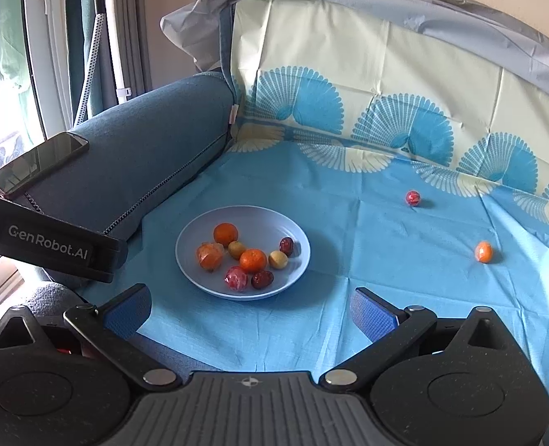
Relative to the camera, the pale blue plate at pixel (287, 228) sits at a depth of 49.5 centimetres.
The dark phone at pixel (38, 164) appears at a camera distance of 33.2 centimetres.
Comparing the spot at pixel (420, 152) and the spot at pixel (103, 169), the more distant object is the spot at pixel (420, 152).
From where the picture was taken, the spot at pixel (379, 209) is about 58.3 centimetres away.
The picture puts the spot at pixel (336, 277) at a depth of 44.4 centimetres.
The spot at pixel (10, 266) is at a depth of 84.9 centimetres.
From where the picture was taken, the spot at pixel (335, 261) is about 47.1 centimetres away.
Judging by eye, the spot at pixel (317, 313) is 39.0 centimetres from the camera.
